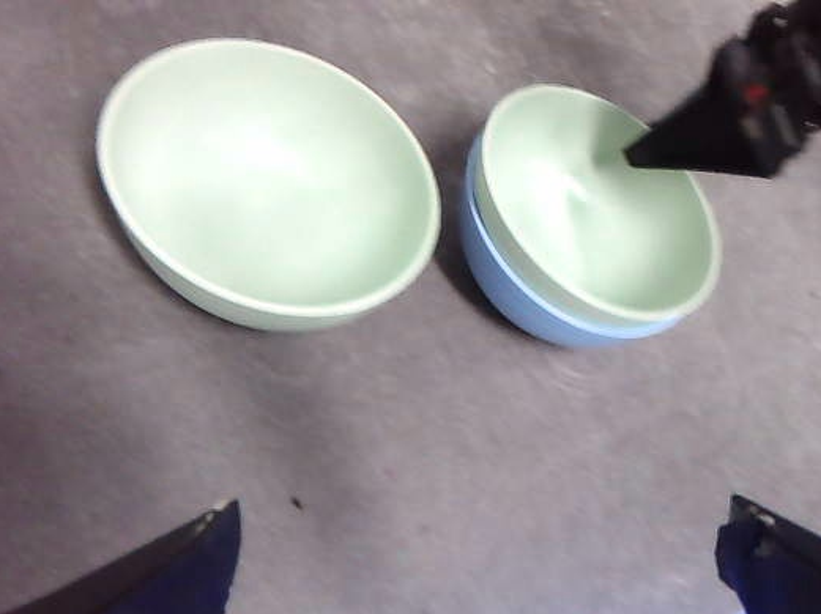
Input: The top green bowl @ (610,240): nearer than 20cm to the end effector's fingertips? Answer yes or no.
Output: no
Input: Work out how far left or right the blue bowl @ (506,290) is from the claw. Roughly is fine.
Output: It comes to 1cm right.
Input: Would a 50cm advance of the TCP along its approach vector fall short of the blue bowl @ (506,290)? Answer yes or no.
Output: no
